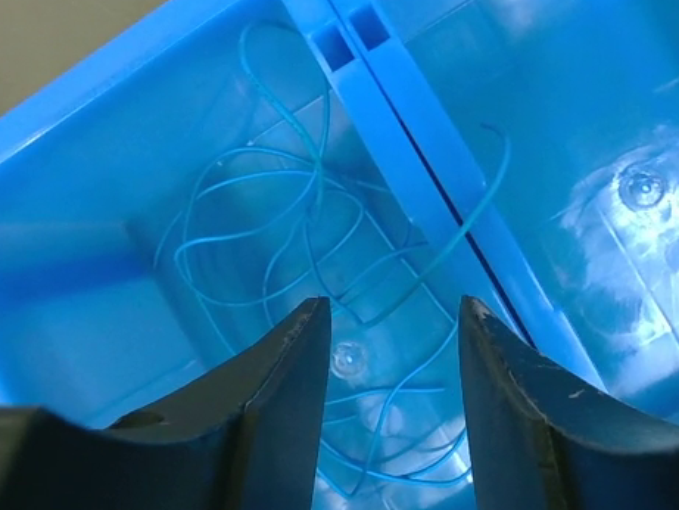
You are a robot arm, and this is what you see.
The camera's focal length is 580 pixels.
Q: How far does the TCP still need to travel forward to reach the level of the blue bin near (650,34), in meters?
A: 0.146 m
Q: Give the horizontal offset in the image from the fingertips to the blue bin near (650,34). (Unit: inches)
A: Right: 4.4 in
